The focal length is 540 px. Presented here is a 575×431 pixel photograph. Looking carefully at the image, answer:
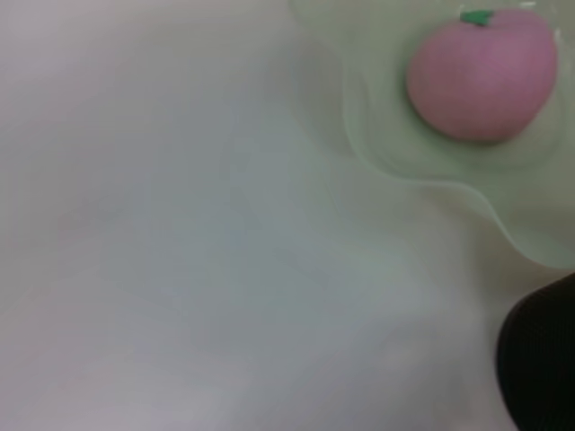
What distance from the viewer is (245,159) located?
246mm

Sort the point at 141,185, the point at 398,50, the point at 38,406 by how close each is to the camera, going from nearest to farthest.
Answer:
the point at 38,406
the point at 141,185
the point at 398,50

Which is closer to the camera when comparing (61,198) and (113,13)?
(61,198)

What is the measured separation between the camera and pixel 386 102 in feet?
0.873

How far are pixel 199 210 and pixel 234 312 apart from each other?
0.047 m

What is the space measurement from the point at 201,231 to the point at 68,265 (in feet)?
0.173

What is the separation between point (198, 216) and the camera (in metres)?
0.231

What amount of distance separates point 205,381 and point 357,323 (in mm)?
65

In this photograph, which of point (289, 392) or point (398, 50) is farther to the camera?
point (398, 50)

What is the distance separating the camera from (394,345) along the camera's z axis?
0.730 feet

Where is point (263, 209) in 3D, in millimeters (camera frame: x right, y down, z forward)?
(-13, -3, 237)

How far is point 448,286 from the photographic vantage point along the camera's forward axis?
237 mm

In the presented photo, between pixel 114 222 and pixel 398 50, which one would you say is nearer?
pixel 114 222

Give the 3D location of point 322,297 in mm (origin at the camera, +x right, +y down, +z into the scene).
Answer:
(12, 34, 226)

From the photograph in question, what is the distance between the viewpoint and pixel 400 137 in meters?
0.260

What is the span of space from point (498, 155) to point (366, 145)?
63 mm

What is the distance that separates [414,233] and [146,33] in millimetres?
160

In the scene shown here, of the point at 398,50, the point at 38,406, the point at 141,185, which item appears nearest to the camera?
the point at 38,406

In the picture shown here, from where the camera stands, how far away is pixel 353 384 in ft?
0.700

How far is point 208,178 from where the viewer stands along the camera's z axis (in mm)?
239

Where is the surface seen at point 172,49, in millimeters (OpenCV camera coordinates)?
(-58, -81, 264)

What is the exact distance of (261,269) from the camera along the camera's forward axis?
0.742ft

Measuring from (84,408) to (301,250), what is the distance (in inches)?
3.99
